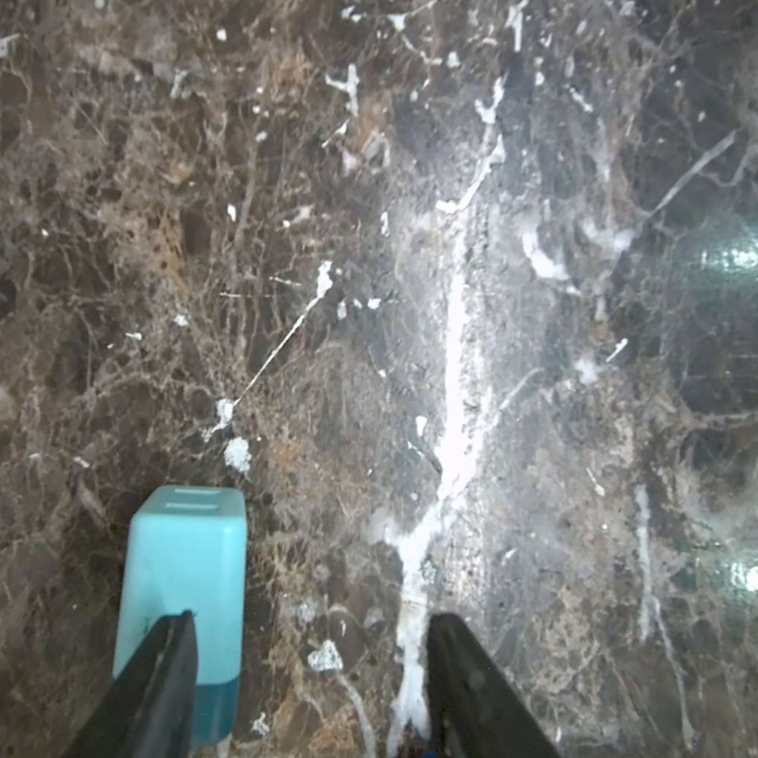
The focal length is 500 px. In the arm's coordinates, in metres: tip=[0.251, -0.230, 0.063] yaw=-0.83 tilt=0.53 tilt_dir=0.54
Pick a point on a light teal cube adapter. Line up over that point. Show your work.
Light teal cube adapter: pixel (184, 572)
Where the gripper would land: (288, 542)
Error right in the picture ≈ -0.026 m
Error up in the picture ≈ 0.007 m (measured in the arm's xy plane; from this camera angle, the point appears below the landing spot)
Picture right, in the arm's axes = (cos(yaw), sin(yaw)) = (cos(-0.83), sin(-0.83)) = (0.675, -0.738)
Picture up, in the arm's axes = (-sin(yaw), cos(yaw)) = (0.738, 0.675)
Move = error right × picture right + error up × picture up = -0.026 × (0.675, -0.738) + 0.007 × (0.738, 0.675) = (-0.012, 0.024) m
Goal = tip + move = (0.251, -0.230) + (-0.012, 0.024) = (0.239, -0.206) m
Length of the move = √((-0.012)² + 0.024²) = 0.027 m
Already lined up (within 0.02 m)? 0.027 ≥ 0.02, so no
